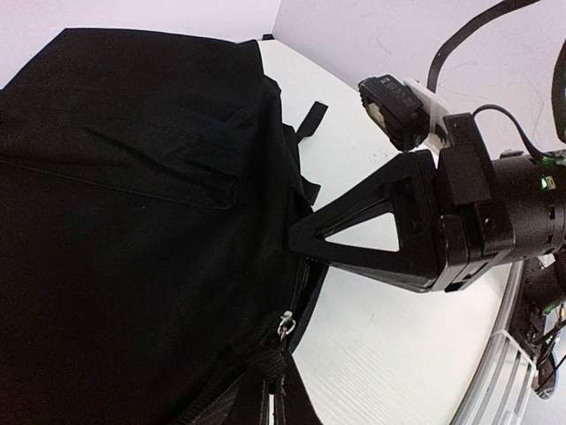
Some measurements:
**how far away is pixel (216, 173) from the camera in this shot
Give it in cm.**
23.5 centimetres.

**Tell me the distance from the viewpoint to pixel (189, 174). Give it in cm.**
22.8 centimetres.

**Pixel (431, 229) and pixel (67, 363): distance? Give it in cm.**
22.5 centimetres.

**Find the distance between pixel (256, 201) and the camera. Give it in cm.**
24.2 centimetres.

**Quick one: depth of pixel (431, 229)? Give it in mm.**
123 millimetres.

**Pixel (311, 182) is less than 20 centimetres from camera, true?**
No.

